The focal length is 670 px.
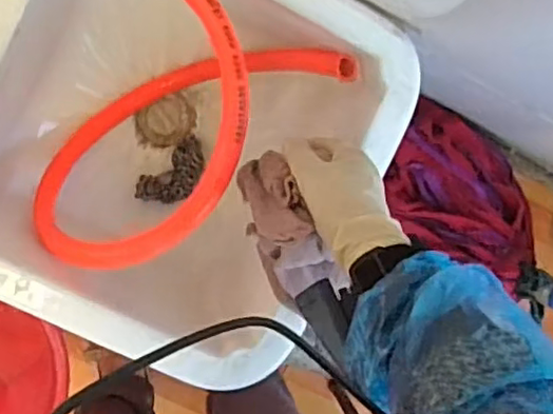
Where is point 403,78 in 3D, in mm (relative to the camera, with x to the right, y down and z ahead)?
(112, -115, 602)

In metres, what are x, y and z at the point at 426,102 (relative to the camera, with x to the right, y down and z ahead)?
(0.207, -0.147, 0.945)

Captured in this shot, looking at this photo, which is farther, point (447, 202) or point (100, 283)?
point (447, 202)

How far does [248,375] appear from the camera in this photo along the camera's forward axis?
0.626 m

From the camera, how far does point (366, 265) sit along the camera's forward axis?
1.507 ft

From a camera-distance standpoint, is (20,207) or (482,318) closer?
(482,318)

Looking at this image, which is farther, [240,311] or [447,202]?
[447,202]

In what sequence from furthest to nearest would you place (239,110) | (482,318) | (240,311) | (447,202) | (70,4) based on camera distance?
(447,202), (240,311), (70,4), (239,110), (482,318)

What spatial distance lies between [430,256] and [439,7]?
0.910 ft

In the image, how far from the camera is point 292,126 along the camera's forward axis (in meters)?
0.742

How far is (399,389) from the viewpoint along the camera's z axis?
0.391 m

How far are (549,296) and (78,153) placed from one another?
2.216 feet

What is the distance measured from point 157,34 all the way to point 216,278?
289mm

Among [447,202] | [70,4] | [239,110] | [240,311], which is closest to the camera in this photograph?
[239,110]

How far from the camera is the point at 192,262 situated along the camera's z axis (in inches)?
29.33

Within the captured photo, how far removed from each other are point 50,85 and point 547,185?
790mm

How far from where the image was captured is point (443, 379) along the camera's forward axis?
1.249 feet

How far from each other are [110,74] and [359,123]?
11.70 inches

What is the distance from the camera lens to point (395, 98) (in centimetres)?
60.4

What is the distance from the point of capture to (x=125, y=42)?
0.731 metres

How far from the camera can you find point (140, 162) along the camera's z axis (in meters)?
0.786

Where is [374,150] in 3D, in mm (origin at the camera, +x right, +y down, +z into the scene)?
(87, -52, 611)

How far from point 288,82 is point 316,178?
0.947ft
